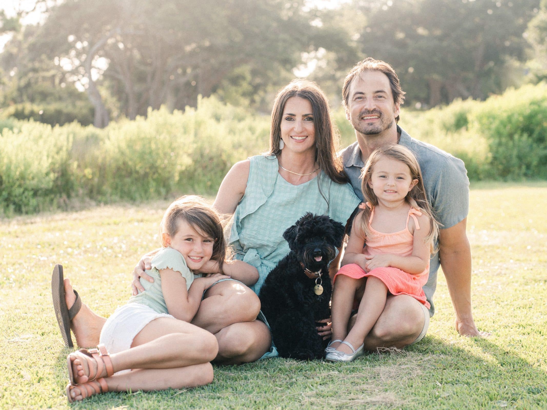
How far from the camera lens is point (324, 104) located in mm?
3809

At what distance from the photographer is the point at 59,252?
6.80 metres

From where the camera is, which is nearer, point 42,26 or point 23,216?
point 23,216

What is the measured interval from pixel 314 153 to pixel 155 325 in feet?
6.06

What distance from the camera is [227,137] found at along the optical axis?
42.9 ft

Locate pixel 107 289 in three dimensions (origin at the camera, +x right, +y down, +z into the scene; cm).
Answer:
(-174, 89, 529)

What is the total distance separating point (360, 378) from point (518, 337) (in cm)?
157

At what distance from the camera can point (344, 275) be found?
350cm

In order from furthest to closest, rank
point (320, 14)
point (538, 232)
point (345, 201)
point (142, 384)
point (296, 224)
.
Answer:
point (320, 14) → point (538, 232) → point (345, 201) → point (296, 224) → point (142, 384)

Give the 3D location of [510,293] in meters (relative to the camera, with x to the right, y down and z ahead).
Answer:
(2.44, 0.91, 5.18)

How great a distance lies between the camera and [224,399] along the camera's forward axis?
269cm

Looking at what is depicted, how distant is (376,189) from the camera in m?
3.60

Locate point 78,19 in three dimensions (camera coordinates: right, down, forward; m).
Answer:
(-10.50, -9.99, 27.12)

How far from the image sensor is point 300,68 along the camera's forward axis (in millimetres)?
34625

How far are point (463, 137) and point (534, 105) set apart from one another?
2.61 metres

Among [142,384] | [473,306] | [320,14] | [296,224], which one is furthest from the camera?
[320,14]

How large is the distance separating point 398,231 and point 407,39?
43.8 m

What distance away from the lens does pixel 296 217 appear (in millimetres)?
3855

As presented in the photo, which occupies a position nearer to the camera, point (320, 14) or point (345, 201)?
point (345, 201)

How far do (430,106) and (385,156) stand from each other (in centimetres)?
4485

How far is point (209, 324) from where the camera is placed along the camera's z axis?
326 cm

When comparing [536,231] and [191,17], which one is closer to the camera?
[536,231]

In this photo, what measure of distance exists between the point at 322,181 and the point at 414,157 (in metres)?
0.71
